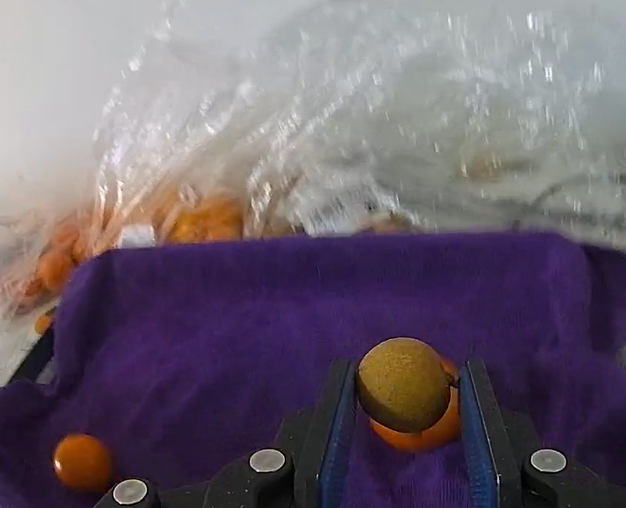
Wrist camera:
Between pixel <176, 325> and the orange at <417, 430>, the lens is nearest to the orange at <417, 430>.
